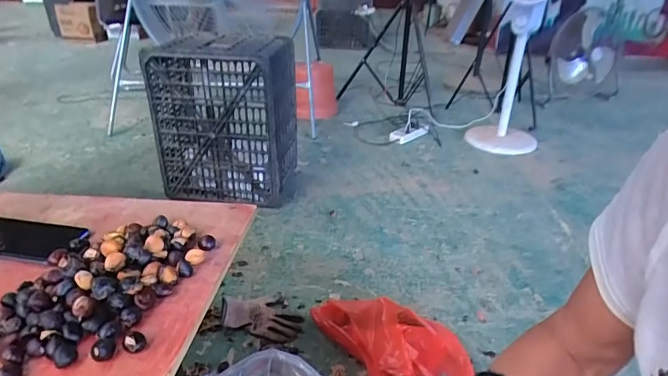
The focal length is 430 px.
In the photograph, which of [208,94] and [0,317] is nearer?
[0,317]

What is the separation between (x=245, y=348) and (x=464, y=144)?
1236 mm

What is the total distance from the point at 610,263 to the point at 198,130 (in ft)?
4.06

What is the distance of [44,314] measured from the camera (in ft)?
1.36

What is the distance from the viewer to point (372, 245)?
123.5 centimetres

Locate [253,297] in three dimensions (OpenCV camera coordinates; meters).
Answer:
(-0.198, 0.268, 1.059)

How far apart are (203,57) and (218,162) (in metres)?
0.33

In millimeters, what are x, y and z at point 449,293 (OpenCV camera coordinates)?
(291, 267, 1091)

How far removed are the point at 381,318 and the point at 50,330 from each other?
58.1 cm

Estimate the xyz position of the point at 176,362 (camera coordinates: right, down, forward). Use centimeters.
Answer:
(-14.4, 15.9, 39.4)

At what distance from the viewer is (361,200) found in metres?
1.44

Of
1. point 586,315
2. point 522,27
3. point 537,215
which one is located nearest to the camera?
point 586,315

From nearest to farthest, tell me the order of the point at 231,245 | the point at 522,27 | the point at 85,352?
the point at 85,352 < the point at 231,245 < the point at 522,27

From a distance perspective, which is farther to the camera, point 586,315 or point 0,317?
point 0,317

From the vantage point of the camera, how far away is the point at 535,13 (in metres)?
1.87

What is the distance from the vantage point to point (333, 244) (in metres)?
1.25

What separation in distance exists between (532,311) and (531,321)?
36mm

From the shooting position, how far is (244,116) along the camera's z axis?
4.246 ft

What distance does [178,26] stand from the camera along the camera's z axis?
2.32 m

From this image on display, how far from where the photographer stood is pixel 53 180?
1622mm

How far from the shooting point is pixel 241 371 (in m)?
0.55

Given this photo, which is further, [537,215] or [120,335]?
[537,215]

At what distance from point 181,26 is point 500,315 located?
2123 mm
